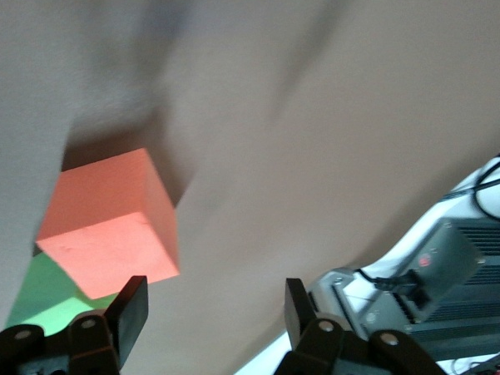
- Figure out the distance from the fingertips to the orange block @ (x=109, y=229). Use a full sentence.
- The orange block @ (x=109, y=229) sits 0.066 m from the gripper's fingertips.
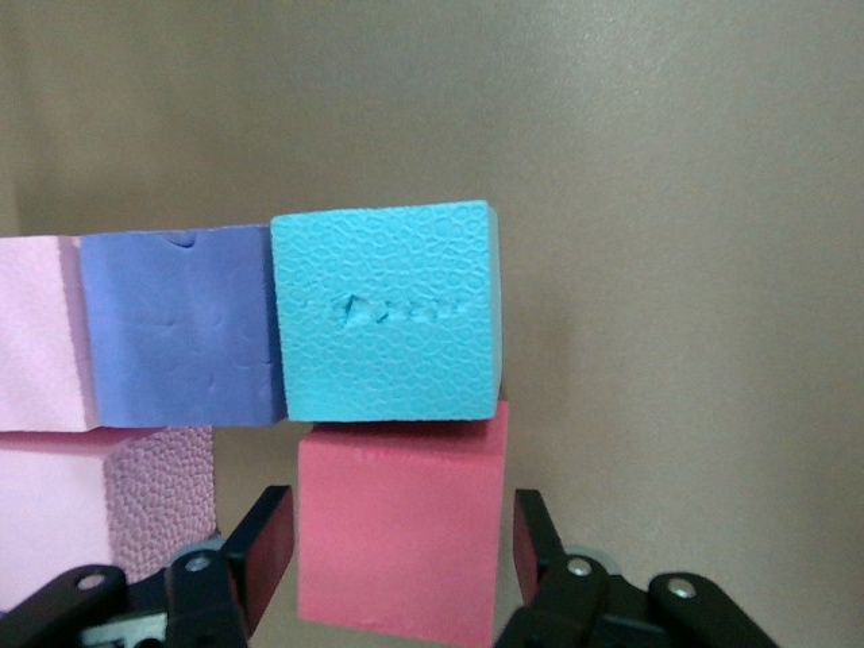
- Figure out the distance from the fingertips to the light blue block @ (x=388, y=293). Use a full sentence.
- The light blue block @ (x=388, y=293) sits 0.076 m from the gripper's fingertips.
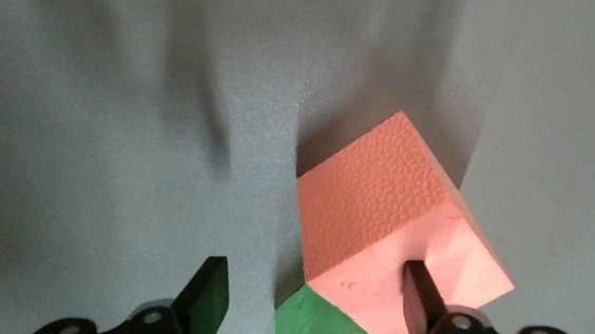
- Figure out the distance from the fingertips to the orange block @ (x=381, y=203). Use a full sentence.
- The orange block @ (x=381, y=203) sits 0.049 m from the gripper's fingertips.
